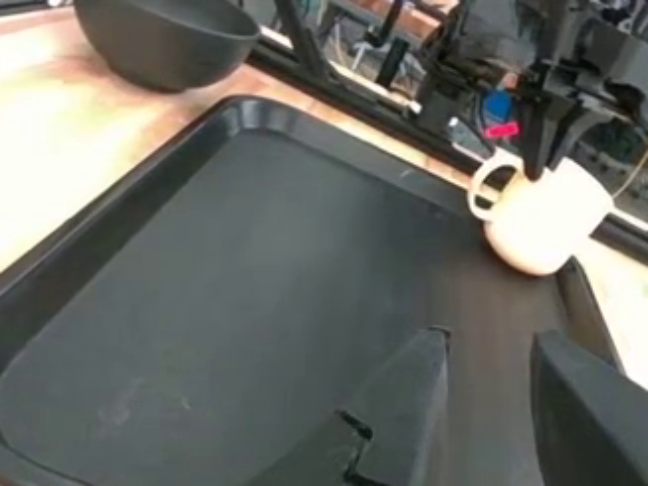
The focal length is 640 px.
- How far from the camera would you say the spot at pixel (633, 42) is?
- From the look of it, the spot at pixel (633, 42) is 17.2 inches from the camera.
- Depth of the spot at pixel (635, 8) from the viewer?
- From where the picture was taken, the spot at pixel (635, 8) is about 17.9 inches away.
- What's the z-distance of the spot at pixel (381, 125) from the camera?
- The distance from the camera to the spot at pixel (381, 125) comes out to 28.7 inches.
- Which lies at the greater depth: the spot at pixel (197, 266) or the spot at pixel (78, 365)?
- When the spot at pixel (197, 266) and the spot at pixel (78, 365) are compared by camera distance, the farther is the spot at pixel (197, 266).
